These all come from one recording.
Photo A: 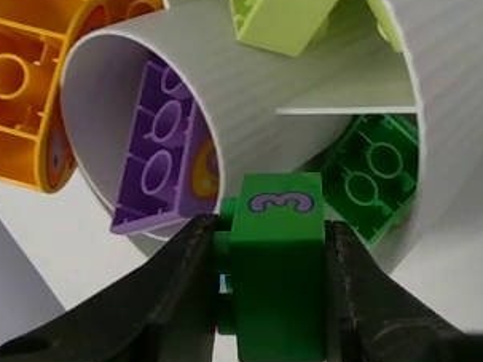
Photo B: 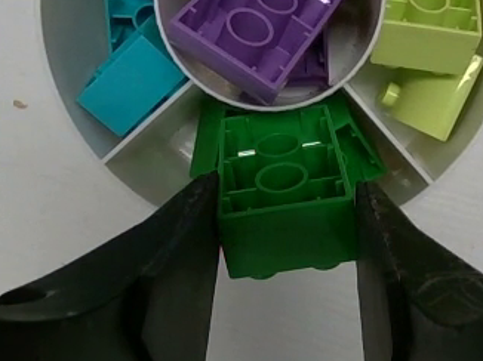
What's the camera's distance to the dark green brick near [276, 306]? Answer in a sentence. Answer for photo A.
From where the picture was taken, the dark green brick near [276, 306] is about 92 mm away.
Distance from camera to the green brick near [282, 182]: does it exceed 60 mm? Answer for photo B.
yep
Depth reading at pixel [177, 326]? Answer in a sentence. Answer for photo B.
The range from the camera to pixel [177, 326] is 99 mm.
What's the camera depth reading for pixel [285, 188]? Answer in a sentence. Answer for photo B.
From the look of it, pixel [285, 188] is 150 mm from the camera.
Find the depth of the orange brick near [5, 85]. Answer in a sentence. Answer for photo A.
The range from the camera to the orange brick near [5, 85] is 188 mm.
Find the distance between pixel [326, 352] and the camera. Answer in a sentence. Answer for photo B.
The camera's distance to pixel [326, 352] comes out to 285 mm.
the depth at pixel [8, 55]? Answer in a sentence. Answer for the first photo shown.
Looking through the camera, pixel [8, 55] is about 184 mm away.
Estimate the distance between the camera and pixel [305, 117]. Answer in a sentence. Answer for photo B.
The range from the camera to pixel [305, 117] is 162 mm.
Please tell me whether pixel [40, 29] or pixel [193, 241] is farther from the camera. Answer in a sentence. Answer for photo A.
Comparing pixel [193, 241] and pixel [40, 29], the more distant object is pixel [40, 29].
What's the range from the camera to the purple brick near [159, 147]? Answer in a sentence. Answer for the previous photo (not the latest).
The distance from the camera to the purple brick near [159, 147] is 188 mm.
